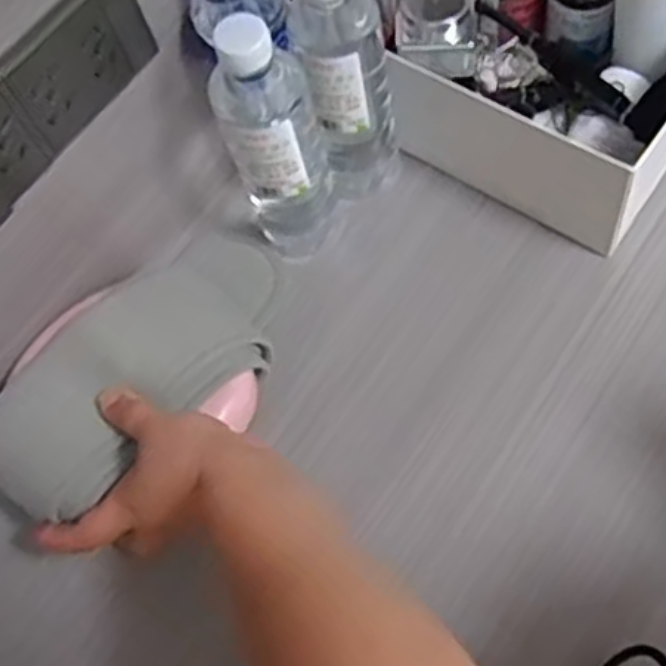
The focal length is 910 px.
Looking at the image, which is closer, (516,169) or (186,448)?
(186,448)

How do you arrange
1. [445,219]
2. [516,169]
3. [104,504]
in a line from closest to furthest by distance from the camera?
1. [104,504]
2. [516,169]
3. [445,219]

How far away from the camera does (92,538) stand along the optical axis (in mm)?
567

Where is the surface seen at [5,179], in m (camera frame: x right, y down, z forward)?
(-0.186, -0.088, 0.534)

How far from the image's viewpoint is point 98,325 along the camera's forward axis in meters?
0.604

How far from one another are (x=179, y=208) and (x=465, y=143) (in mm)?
222

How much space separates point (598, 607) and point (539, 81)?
385mm

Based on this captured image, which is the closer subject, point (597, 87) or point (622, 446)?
point (622, 446)

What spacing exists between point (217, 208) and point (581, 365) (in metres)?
0.303

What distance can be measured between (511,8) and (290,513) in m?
0.441

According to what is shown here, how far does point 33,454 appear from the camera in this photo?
0.615 metres

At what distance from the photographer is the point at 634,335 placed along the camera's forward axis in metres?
0.606

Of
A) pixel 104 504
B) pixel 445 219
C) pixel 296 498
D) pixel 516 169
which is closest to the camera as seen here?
pixel 296 498

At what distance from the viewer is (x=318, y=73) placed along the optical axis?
0.585 m

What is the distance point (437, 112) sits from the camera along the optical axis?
25.16 inches

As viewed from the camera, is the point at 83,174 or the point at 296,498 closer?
the point at 296,498

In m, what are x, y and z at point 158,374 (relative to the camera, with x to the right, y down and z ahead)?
(-0.111, 0.026, 0.600)

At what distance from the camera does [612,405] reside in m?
0.604

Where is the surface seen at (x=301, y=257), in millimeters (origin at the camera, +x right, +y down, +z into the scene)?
(-23, -58, 707)

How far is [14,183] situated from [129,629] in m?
0.322

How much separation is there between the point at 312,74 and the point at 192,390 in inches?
8.59

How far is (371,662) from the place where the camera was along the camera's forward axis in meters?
0.397

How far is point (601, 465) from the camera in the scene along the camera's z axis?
0.598 m
